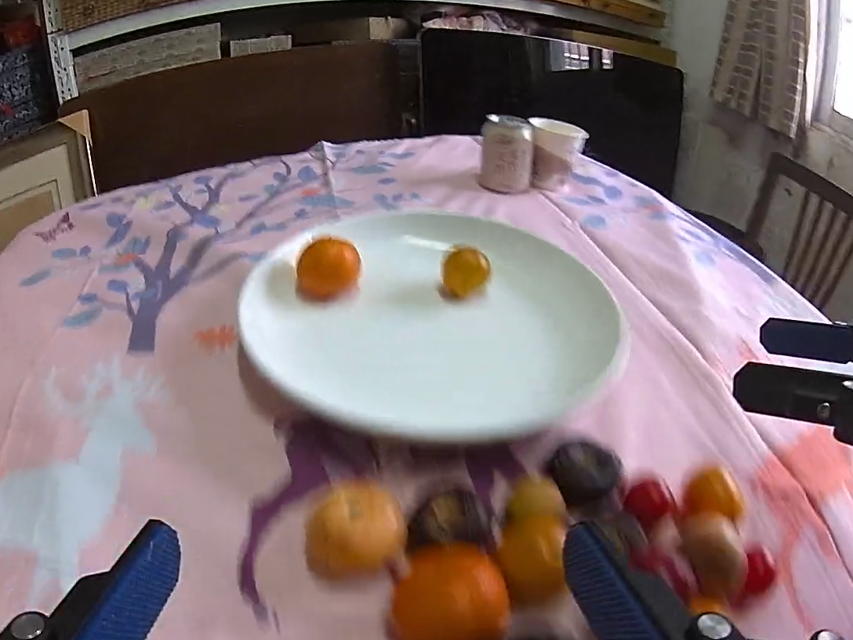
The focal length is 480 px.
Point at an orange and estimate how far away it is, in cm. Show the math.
Position in the image: (327, 270)
Endpoints: (296, 268), (361, 268)
Span in pixels = 361 − 296 = 65 px
True span ≈ 4.6 cm
Depth = focal length × true span / span in pixels = 480 × 4.6 / 65 = 34.0 cm
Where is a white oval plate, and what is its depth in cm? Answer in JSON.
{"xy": [387, 359], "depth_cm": 30.4}
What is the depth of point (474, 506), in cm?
20.9
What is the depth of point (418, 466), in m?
0.250
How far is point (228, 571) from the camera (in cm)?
20.7
